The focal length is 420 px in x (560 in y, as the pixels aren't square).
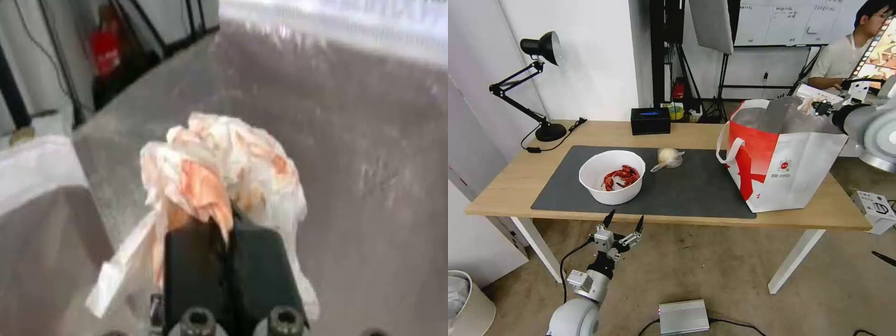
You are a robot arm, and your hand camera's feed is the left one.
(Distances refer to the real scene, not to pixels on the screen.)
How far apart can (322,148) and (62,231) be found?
151 millimetres

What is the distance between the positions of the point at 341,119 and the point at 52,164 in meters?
0.154

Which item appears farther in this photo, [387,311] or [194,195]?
[387,311]

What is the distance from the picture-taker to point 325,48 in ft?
0.670

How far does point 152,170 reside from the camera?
13.6 centimetres

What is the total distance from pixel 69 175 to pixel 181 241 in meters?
0.132

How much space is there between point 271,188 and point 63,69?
5.637 ft

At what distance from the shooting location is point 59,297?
25.4 cm

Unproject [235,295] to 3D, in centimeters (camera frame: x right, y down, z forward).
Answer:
(0.3, 2.4, 10.6)

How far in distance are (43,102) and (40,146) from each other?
154.8 cm

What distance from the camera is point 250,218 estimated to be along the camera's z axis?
0.140 m

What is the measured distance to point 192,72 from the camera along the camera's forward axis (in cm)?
23.8

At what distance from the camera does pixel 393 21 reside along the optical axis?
0.186m

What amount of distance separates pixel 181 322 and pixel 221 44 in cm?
16.2

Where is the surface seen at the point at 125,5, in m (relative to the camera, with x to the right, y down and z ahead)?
(-0.570, -0.695, 2.431)

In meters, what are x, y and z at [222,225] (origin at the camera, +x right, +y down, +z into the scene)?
(-0.001, 0.013, 0.126)

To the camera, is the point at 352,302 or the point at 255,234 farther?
the point at 352,302

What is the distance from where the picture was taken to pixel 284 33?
0.212 metres

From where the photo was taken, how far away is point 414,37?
184 millimetres

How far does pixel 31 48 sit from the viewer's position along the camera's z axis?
156.0cm
